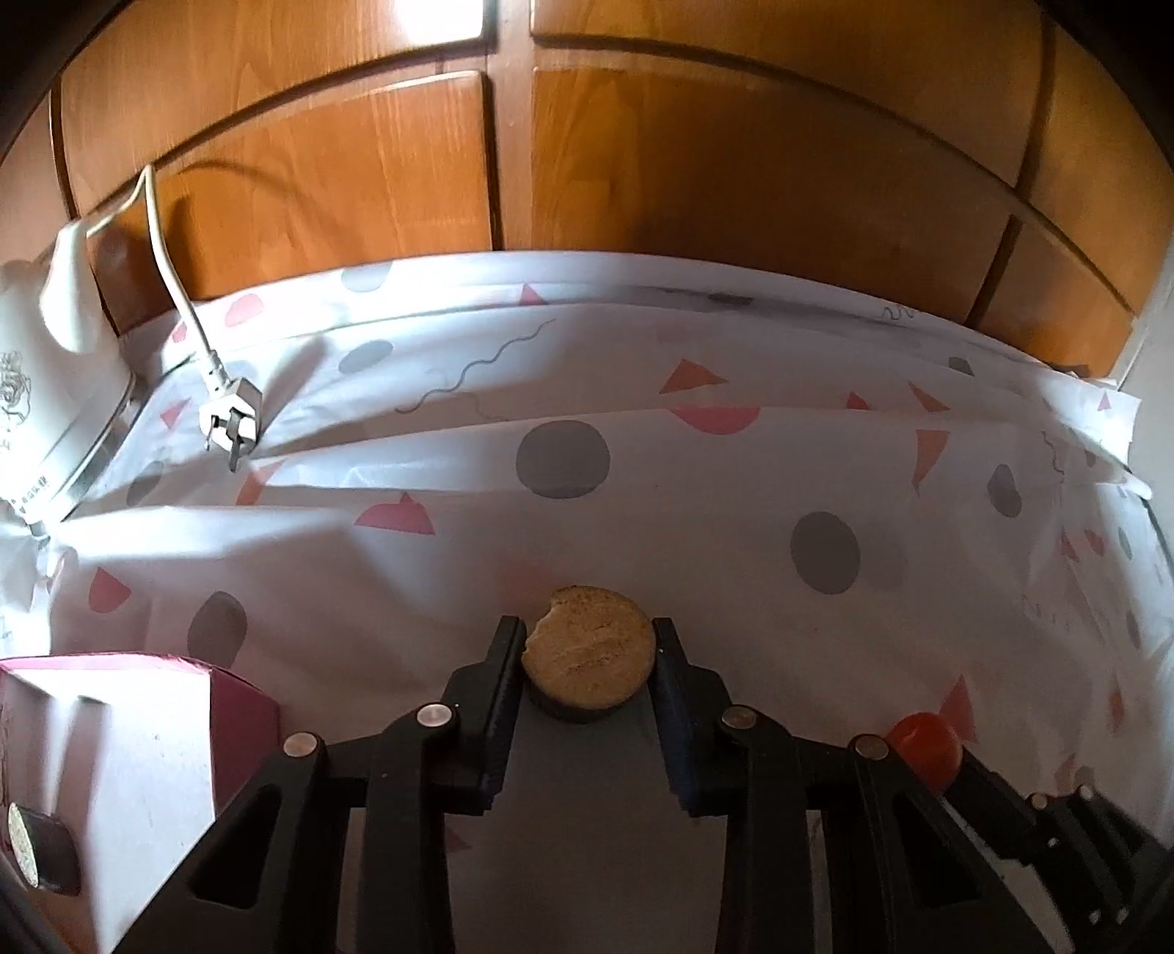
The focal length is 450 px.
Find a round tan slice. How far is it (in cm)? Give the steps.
Position in the image: (588, 654)
Endpoints: (539, 621), (645, 680)
Size in the image = sqrt((645 - 539)**2 + (680 - 621)**2) = 121 px
Physical size ~ 2.9 cm
Depth = focal length * physical size / size in the image = 450 * 2.9 / 121 = 10.8 cm
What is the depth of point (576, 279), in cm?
23.7
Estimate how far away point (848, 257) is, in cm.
23.5
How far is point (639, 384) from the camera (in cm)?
19.3
